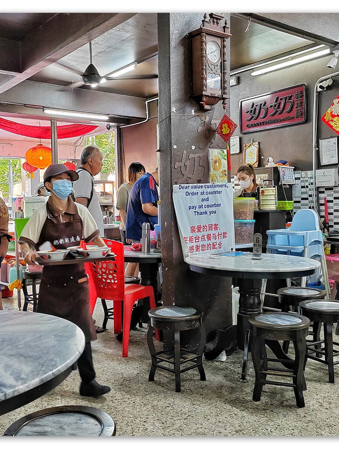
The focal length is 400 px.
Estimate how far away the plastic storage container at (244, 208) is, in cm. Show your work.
Opposite edges: (244, 197), (244, 219)
Actual size ≈ 20.2 cm
Size in the image = 219 - 197 = 22 px
Distance = focal length * actual size / size in the image = 400 * 20.2 / 22 = 367.3 cm
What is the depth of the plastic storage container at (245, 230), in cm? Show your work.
Opposite edges: (244, 219), (244, 244)
Actual size ≈ 22.5 cm
Size in the image = 244 - 219 = 25 px
Distance = focal length * actual size / size in the image = 400 * 22.5 / 25 = 360.0 cm
